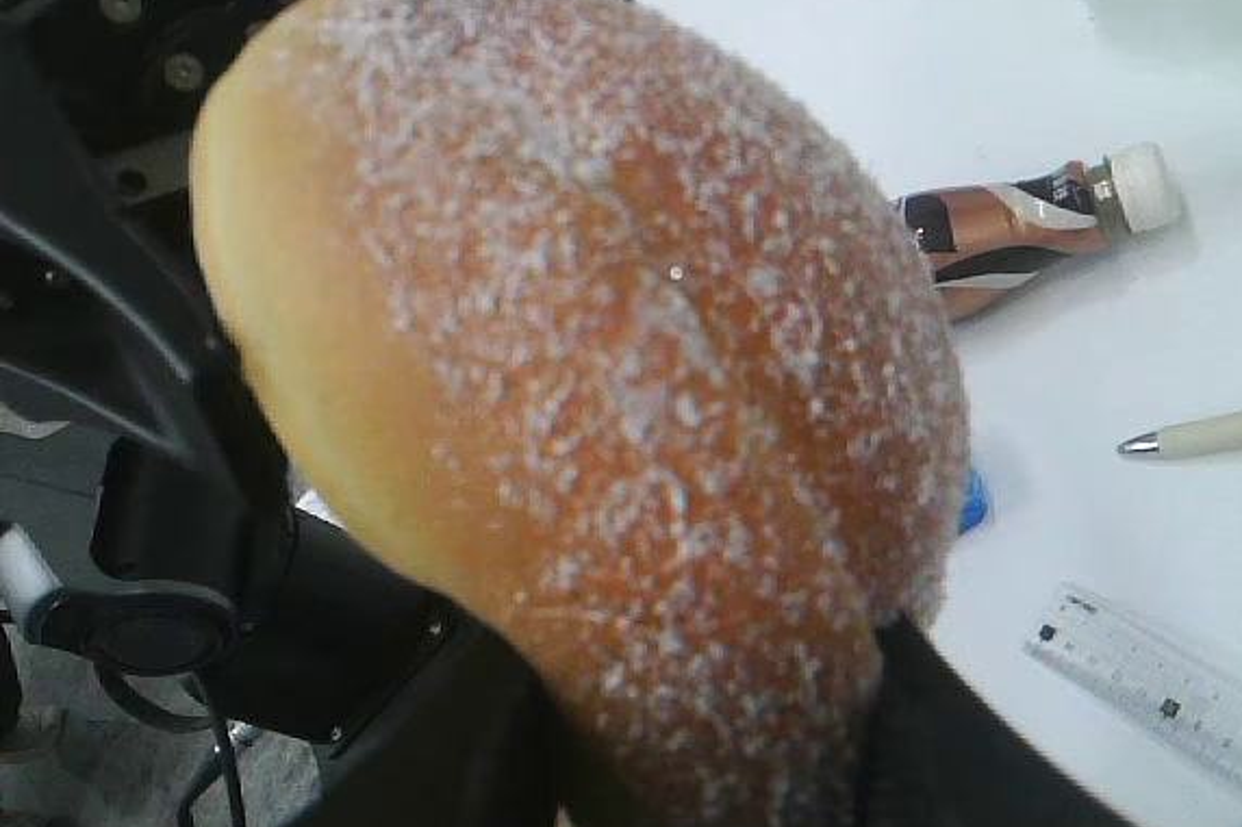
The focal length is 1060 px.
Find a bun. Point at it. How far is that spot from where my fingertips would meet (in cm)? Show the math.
Where the fingertips would meet: pixel (689, 619), depth ≈ 12.1 cm
Bun: pixel (589, 415), depth ≈ 8.2 cm
Ahead = object depth − fingertip depth = 8.2 − 12.1 = -3.9 cm
Right of the fingertips ≈ -0.7 cm
Down from the fingertips ≈ -2.4 cm
Distance = √(ahead² + right² + down²) = √((-3.9)² + (-0.7)² + (-2.4)²) = 4.6 cm
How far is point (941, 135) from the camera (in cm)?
53.5
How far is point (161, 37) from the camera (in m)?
0.182
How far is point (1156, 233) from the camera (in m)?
0.435
